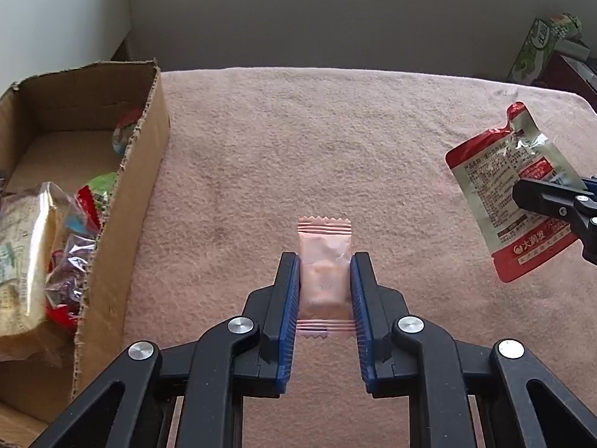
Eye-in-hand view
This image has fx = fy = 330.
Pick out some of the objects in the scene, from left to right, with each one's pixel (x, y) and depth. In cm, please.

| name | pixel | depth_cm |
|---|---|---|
| green snack packet | [101, 186] | 18.8 |
| cardboard box | [540, 41] | 78.2 |

